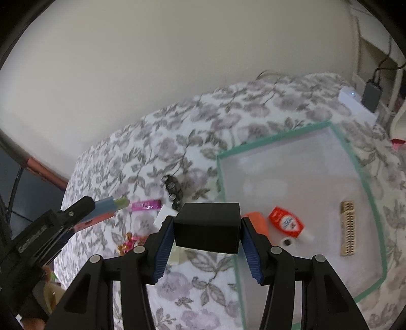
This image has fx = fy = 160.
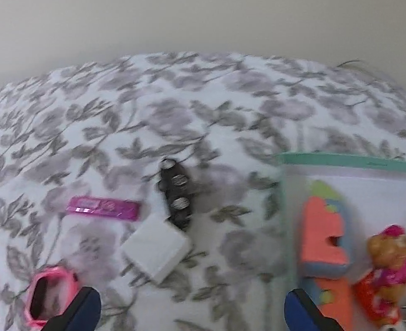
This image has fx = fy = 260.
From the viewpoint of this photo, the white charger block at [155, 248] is 18.4 cm away.
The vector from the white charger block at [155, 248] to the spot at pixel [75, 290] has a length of 8.6 cm.
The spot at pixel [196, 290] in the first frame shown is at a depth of 20.0 cm.
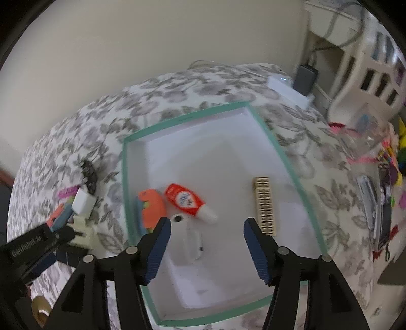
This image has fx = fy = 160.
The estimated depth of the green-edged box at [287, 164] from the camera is 19.5 cm.
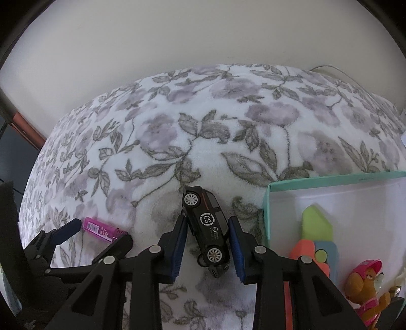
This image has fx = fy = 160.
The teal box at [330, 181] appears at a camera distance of 9.9 cm.
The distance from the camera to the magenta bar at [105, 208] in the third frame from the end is 23.0 cm.
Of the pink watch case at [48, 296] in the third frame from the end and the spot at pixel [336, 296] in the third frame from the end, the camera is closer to the spot at pixel [336, 296] in the third frame from the end.
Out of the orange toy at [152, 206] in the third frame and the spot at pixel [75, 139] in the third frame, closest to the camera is the orange toy at [152, 206] in the third frame.
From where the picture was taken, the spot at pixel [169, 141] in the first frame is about 37.3 cm away.
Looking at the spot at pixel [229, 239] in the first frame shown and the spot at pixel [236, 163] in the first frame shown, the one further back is the spot at pixel [236, 163] in the first frame shown.
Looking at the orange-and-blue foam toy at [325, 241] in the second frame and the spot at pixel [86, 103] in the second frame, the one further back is the spot at pixel [86, 103] in the second frame.
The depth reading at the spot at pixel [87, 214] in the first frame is 13.0 cm.
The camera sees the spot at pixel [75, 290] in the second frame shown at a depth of 18.3 cm.
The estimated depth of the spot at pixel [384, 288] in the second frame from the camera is 13.4 cm.
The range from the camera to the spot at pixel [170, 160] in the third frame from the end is 23.3 cm.
